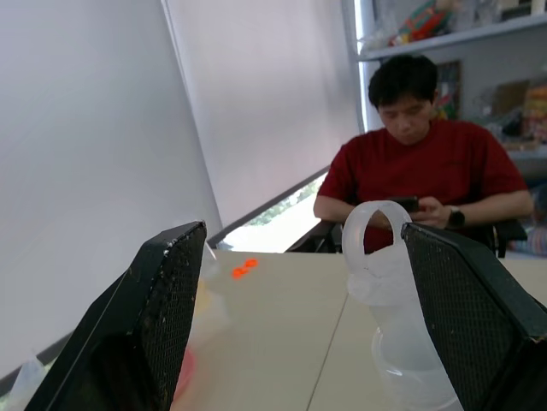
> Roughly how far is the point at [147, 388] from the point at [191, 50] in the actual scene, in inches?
About 40.3 inches.
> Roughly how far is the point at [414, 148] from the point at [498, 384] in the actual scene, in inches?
About 42.7 inches.
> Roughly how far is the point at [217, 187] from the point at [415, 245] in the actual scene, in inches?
About 37.9 inches.
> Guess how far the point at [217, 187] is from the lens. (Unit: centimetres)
Approximately 103.1 centimetres.
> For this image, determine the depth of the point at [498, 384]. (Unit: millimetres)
I'd say 64 millimetres.
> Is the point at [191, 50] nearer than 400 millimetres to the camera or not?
no
